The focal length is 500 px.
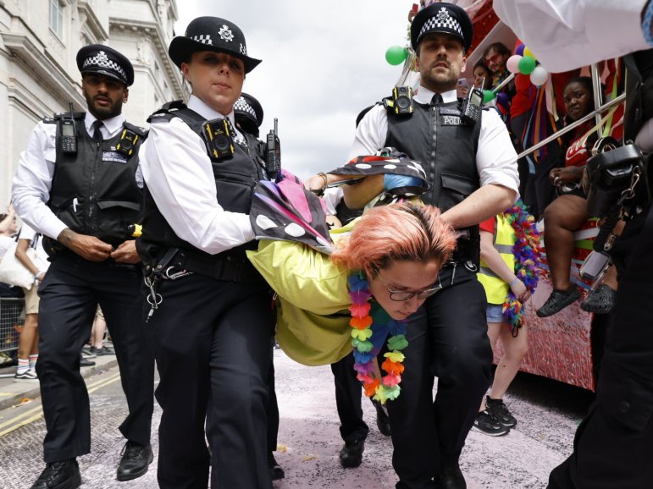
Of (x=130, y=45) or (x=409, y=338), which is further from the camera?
(x=130, y=45)

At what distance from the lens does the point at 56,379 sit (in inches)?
102

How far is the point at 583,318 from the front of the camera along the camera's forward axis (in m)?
2.96

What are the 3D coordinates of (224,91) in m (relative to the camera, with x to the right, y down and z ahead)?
(-0.42, -0.64, 2.09)

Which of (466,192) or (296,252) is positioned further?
(466,192)

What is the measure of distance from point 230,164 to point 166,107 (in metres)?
0.41

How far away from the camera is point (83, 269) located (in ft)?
9.12

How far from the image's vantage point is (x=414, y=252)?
1.60 meters

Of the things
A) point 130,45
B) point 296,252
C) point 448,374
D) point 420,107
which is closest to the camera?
point 296,252

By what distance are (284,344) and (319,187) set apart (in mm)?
751

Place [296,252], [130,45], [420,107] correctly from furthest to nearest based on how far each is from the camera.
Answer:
[130,45], [420,107], [296,252]

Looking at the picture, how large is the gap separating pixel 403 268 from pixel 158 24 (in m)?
34.7

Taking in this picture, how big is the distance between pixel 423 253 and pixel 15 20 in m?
15.9

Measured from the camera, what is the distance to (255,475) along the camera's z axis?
168cm

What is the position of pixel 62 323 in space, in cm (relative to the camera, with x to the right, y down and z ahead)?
(-139, 42, 265)

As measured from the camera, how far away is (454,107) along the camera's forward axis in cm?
245

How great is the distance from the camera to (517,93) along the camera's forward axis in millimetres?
4256

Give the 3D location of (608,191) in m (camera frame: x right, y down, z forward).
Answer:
(0.76, -0.14, 1.34)

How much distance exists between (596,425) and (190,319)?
1331 millimetres

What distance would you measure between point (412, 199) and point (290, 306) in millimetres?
698

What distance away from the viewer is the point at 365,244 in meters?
1.62

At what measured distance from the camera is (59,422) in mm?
2547
